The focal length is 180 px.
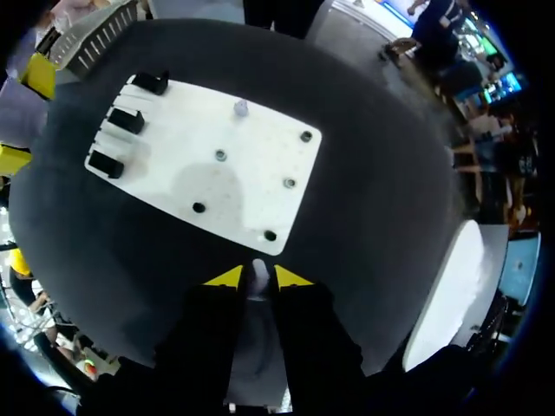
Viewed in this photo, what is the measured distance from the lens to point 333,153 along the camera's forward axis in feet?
0.708

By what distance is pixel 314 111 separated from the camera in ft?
0.707

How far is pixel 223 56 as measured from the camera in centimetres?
20.2

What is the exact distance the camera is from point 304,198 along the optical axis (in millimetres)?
208

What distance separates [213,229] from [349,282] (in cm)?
18.8

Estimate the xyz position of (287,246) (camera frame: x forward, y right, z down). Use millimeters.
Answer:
(204, 23, 50)

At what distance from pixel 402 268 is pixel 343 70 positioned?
341mm

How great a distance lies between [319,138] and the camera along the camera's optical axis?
209mm

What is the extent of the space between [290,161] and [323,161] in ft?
0.142

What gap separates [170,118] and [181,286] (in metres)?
0.204

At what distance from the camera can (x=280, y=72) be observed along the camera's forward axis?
0.696 feet

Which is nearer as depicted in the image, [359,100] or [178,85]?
[178,85]

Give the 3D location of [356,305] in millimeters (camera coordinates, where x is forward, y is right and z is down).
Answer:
(213, 131, 150)

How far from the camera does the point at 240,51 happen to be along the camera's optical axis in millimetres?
206

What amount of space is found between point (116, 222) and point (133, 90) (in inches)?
7.43

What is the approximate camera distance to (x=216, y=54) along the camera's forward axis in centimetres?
20.1

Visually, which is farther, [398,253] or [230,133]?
[398,253]

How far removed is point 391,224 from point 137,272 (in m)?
0.355

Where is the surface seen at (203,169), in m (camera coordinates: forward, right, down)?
(0.189, -0.069, -0.036)

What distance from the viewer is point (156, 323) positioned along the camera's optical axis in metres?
0.177

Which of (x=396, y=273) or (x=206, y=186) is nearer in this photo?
(x=206, y=186)
